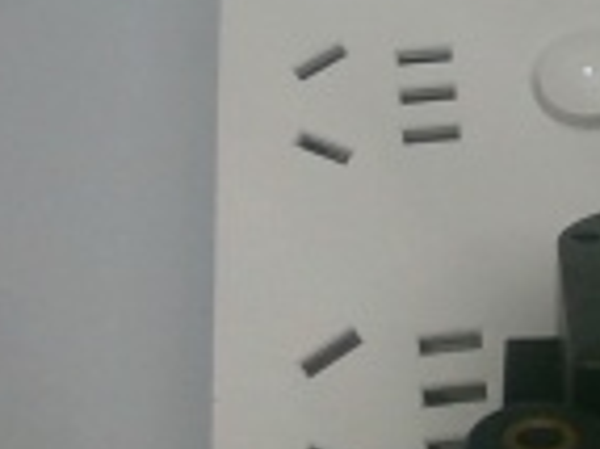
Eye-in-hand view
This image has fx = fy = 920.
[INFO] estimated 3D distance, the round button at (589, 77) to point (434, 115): 0.9 in
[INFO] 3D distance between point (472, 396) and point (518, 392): 1.1 in
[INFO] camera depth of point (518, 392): 3.1 in
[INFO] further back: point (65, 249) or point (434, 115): Point (65, 249)
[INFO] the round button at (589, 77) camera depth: 4.7 in
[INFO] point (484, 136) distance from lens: 4.7 in
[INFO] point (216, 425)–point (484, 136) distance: 2.0 in
